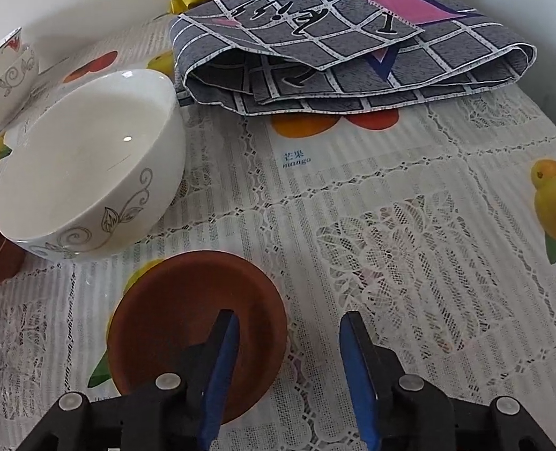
Question: I want to know how far pixel [506, 177] is from pixel [313, 160]. Answer in cm.
Answer: 11.9 centimetres

Question: In this photo, does pixel [382, 40] lie less than 50 centimetres from the point the shot was taken from?
Answer: Yes

Question: Depth to pixel [369, 23], please. Answer in cm.
Answer: 21.9 centimetres

Question: the depth at pixel [506, 177], in cm?
Answer: 16.1 centimetres

Question: Need depth of pixel [341, 128] from the camera. Answer in cm.
Answer: 19.8 centimetres

Question: Find out if pixel [127, 8] is farther than 75 centimetres from the camera
Answer: No

